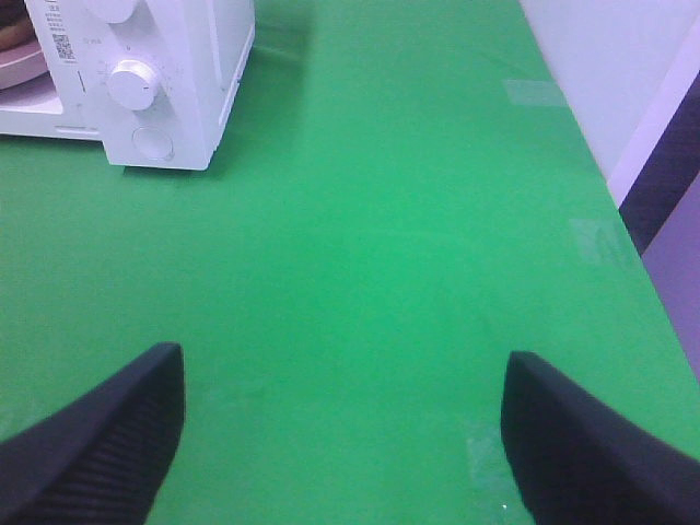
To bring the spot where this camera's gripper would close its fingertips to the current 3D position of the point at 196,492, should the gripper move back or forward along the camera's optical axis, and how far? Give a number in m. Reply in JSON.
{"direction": "forward", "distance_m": 0.214}

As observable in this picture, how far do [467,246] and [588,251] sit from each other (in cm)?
11.0

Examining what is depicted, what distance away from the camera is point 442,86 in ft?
2.173

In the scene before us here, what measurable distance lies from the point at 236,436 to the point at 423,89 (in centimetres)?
46.1

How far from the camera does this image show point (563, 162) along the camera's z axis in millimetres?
578

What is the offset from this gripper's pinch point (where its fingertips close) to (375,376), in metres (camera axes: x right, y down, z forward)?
(0.018, 0.065, 0.272)

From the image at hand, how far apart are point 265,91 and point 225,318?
316 millimetres

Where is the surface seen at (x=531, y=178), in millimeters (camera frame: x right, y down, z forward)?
(183, -65, 556)

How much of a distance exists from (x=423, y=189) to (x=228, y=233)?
0.192 meters

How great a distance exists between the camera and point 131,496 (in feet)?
0.293

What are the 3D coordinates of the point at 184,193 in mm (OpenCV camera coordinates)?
(-154, -46, 510)

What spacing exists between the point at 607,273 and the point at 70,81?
483mm

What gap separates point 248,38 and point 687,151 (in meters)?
0.900

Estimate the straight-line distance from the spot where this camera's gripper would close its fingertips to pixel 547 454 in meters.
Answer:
0.041

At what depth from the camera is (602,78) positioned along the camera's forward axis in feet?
1.934

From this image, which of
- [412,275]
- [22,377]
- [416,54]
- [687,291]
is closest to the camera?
[22,377]

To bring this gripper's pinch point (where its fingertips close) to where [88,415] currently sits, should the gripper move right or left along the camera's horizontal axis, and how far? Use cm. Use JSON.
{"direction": "left", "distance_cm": 3.9}

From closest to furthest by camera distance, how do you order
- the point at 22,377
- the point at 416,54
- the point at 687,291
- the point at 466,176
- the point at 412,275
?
the point at 22,377
the point at 412,275
the point at 466,176
the point at 416,54
the point at 687,291

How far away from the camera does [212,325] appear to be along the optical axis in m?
0.414

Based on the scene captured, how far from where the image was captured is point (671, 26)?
480 millimetres

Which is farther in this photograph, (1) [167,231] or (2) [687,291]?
(2) [687,291]

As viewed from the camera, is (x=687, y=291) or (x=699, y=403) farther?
(x=687, y=291)

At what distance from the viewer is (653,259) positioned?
1.242 m

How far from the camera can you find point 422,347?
16.21 inches

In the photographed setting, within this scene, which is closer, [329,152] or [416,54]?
[329,152]

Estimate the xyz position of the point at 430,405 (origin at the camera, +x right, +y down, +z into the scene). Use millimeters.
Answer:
(56, 113, 380)

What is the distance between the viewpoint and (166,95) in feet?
1.490
